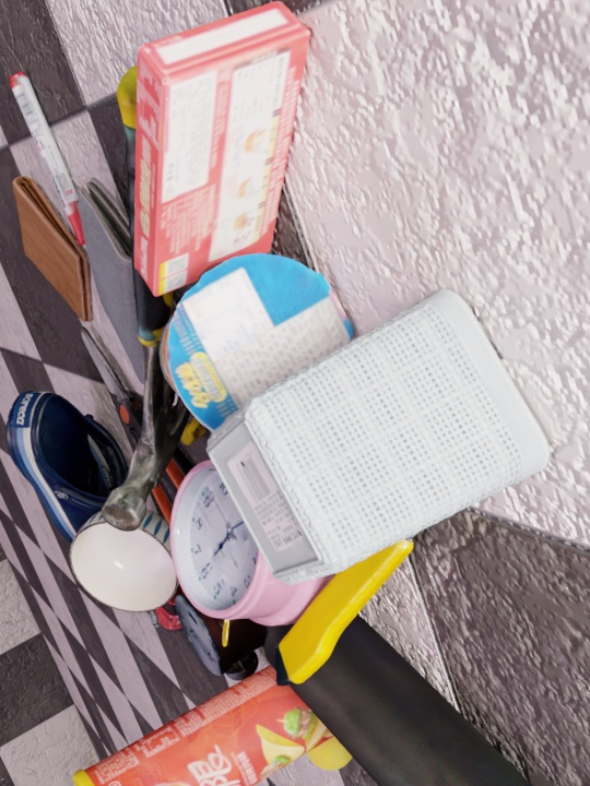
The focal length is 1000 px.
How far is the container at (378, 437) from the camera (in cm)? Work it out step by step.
Opposite edges: (245, 525), (510, 374)
Physical span across the view ≈ 13.5 cm
Apparent span = √((510 - 245)² + (525 - 374)²) = 305 px
Distance = focal length · physical span / apparent span = 1000 · 13.5 / 305 = 44.3 cm
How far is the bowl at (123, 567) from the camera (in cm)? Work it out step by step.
Opposite edges: (69, 560), (173, 560)
Physical span across the view ≈ 10.7 cm
Apparent span = 173 - 69 = 104 px
Distance = focal length · physical span / apparent span = 1000 · 10.7 / 104 = 102.9 cm
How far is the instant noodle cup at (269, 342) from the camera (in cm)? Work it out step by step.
Opposite edges: (168, 379), (323, 276)
Physical span across the view ≈ 10.4 cm
Apparent span = √((323 - 168)² + (379 - 276)²) = 186 px
Distance = focal length · physical span / apparent span = 1000 · 10.4 / 186 = 55.9 cm
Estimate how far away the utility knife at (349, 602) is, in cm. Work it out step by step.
Opposite edges: (400, 541), (286, 683)
Physical span across the view ≈ 10.7 cm
Apparent span = √((400 - 286)² + (683 - 541)²) = 182 px
Distance = focal length · physical span / apparent span = 1000 · 10.7 / 182 = 58.8 cm
